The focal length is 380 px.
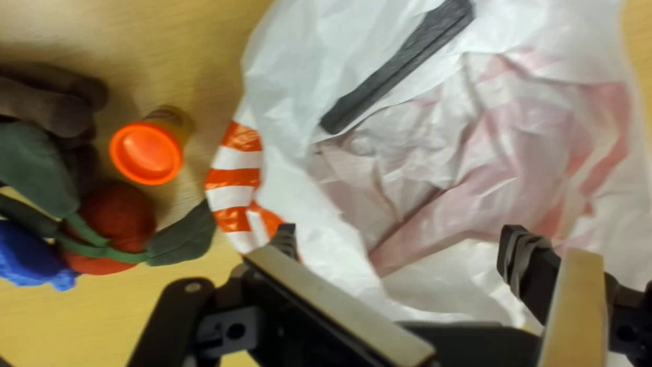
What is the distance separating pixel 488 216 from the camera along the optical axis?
35.5 cm

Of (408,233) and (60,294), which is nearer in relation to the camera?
(408,233)

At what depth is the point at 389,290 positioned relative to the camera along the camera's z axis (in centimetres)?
33.8

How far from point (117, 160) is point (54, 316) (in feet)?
1.07

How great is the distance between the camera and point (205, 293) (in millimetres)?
103

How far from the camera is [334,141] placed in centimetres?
33.5

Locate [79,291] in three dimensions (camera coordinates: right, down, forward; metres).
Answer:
(-0.297, 0.130, 0.460)

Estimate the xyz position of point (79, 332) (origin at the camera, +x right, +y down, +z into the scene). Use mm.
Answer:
(-327, 199, 507)

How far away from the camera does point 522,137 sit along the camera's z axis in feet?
1.06

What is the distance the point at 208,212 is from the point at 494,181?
270 millimetres

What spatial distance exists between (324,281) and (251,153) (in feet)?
0.68

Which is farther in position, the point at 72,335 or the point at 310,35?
the point at 72,335

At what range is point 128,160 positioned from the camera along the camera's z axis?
0.30 meters

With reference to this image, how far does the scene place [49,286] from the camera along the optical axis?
455mm

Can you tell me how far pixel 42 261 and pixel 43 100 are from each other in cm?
13.3

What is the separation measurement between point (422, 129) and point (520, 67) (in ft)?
0.29

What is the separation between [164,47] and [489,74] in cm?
25.7

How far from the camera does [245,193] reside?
0.31 meters

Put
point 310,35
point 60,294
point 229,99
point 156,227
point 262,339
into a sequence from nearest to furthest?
1. point 262,339
2. point 310,35
3. point 229,99
4. point 156,227
5. point 60,294

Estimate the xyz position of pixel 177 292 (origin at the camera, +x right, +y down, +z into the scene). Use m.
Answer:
(-0.040, 0.029, 0.102)

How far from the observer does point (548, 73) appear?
29.9 cm

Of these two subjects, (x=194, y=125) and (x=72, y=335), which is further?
(x=72, y=335)

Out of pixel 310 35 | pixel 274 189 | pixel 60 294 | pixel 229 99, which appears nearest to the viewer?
pixel 310 35
